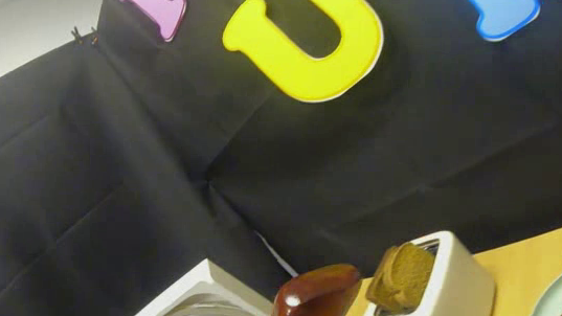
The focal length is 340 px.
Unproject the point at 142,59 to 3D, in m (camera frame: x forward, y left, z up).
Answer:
(0.848, 0.385, 0.320)

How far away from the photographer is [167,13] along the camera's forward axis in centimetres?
73.3

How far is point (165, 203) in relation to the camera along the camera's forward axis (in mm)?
993

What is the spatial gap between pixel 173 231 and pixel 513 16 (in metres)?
1.079

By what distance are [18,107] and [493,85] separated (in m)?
1.572

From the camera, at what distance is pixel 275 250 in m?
0.904

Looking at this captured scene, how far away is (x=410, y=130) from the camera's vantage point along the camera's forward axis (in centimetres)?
54.7

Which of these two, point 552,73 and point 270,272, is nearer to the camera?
point 552,73

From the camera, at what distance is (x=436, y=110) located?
50.9 centimetres

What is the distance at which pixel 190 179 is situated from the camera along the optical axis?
0.934 m

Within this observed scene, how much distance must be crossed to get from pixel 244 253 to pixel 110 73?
0.756 metres

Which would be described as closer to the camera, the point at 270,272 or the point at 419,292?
the point at 419,292

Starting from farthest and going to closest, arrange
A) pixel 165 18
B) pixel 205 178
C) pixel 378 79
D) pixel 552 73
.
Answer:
pixel 205 178 > pixel 165 18 > pixel 378 79 > pixel 552 73

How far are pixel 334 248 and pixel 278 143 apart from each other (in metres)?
0.315

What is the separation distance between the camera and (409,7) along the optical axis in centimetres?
45.6

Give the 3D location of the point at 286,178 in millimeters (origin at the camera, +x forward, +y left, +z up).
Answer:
(764, -12, -53)

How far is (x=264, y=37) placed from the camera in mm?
614

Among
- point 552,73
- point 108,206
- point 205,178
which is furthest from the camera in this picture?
point 108,206

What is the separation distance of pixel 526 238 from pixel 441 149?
0.276 m

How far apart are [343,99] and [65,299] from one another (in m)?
1.182

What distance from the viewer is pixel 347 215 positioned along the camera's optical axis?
0.707 m

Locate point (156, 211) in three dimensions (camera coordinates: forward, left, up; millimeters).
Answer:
(1032, 409, -193)

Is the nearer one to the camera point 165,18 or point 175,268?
point 165,18
